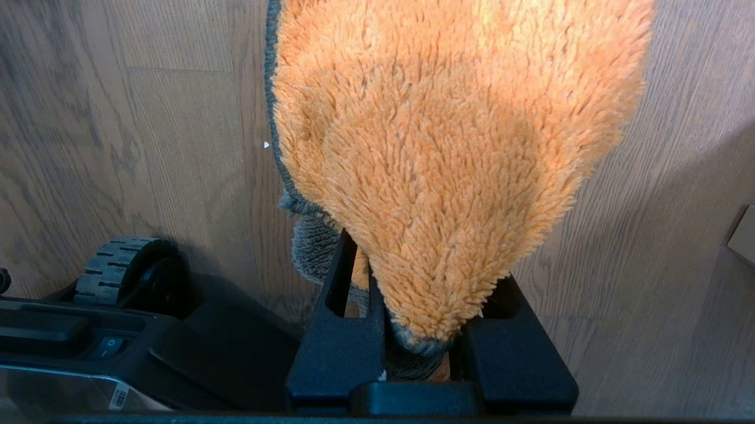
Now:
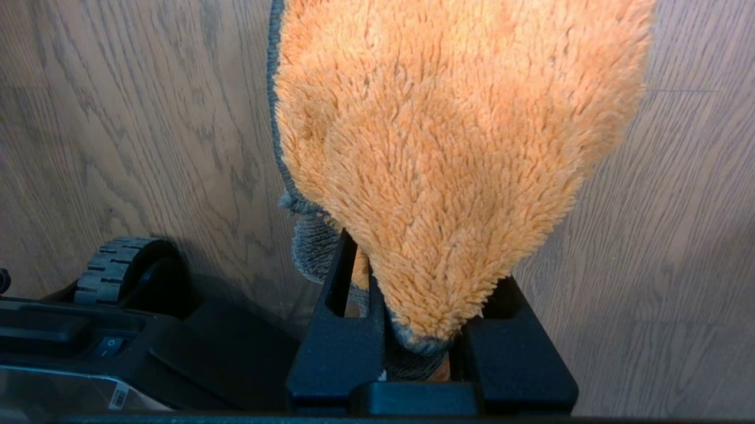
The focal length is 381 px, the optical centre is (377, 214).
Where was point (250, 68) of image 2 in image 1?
[117, 44]
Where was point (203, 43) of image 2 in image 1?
[67, 17]
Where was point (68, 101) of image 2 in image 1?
out of view
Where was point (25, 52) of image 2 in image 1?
out of view
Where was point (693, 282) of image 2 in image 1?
[569, 278]
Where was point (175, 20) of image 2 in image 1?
out of view
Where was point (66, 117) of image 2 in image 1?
out of view
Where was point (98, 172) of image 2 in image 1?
out of view
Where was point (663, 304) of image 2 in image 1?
[541, 299]
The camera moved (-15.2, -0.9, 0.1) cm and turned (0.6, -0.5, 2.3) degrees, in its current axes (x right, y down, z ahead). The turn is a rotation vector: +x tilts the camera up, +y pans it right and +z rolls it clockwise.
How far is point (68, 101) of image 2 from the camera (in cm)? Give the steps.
Match in image 1: out of view, so can't triangulate
Depth ≈ 45.2 cm
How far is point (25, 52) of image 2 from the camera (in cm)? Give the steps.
Match in image 1: out of view, so can't triangulate
Depth ≈ 43.2 cm
